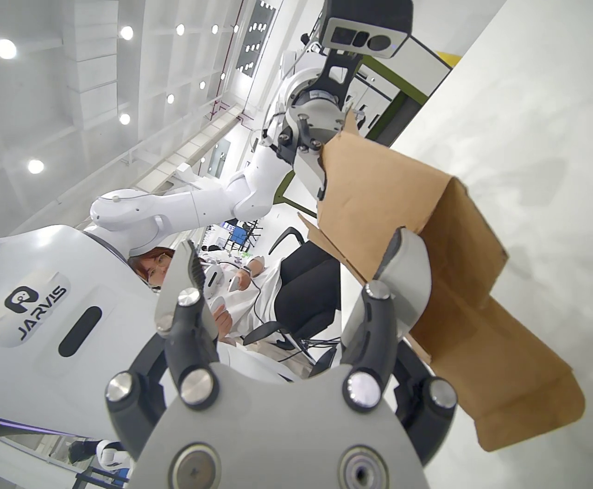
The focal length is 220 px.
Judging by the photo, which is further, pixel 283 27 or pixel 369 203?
pixel 283 27

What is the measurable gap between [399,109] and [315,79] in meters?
0.837

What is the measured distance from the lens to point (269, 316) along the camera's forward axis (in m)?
0.899

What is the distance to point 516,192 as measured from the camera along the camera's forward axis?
0.223m

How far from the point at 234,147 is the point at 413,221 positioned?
22.018ft

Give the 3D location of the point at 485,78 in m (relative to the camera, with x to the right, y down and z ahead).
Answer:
(0.303, -0.238, 0.316)

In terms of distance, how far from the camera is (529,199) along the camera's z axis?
0.207m

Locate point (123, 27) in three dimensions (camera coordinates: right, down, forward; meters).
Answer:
(-2.837, -3.401, 3.311)

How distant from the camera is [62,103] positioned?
3.203 meters

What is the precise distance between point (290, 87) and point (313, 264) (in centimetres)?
66.4

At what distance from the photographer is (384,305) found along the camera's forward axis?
7.5 cm

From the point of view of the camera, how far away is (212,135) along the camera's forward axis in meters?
6.049

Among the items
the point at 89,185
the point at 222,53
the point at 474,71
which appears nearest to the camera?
the point at 474,71

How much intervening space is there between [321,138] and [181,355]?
20.9 cm

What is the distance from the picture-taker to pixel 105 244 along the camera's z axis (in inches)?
14.94

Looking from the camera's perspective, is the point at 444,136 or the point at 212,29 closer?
the point at 444,136

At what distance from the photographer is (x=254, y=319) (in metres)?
0.926

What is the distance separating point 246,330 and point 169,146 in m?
6.102

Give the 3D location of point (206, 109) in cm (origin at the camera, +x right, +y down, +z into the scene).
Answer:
(-244.8, -345.7, 612.0)

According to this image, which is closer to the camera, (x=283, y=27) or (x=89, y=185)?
(x=89, y=185)

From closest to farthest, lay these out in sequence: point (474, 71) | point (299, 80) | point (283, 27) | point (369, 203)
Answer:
point (369, 203), point (299, 80), point (474, 71), point (283, 27)

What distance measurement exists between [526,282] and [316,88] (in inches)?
11.44

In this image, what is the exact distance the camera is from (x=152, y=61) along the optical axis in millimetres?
4048
